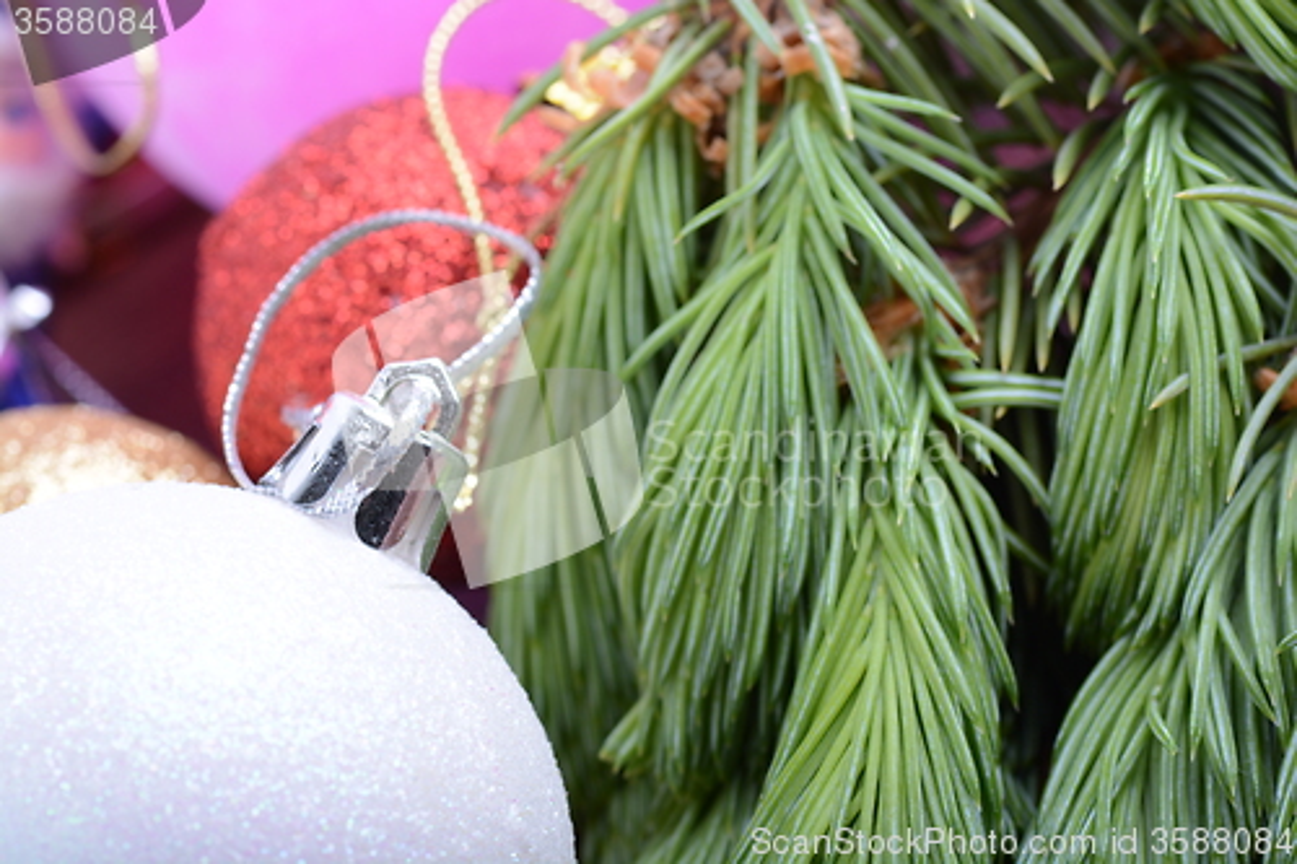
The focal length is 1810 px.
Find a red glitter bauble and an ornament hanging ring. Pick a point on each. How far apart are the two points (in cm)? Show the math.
Red glitter bauble: pixel (367, 265), depth ≈ 21.9 cm
Ornament hanging ring: pixel (338, 245), depth ≈ 20.3 cm
Offset in the image plane ≈ 0.1 cm
Depth offset = 21.9 - 20.3 = 1.6 cm
Total distance = √(offset in the image plane² + depth offset²) = √(0.1² + 1.6²) = 1.6 cm
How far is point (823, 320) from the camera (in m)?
0.20
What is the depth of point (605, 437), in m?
0.21
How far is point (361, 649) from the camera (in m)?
0.17
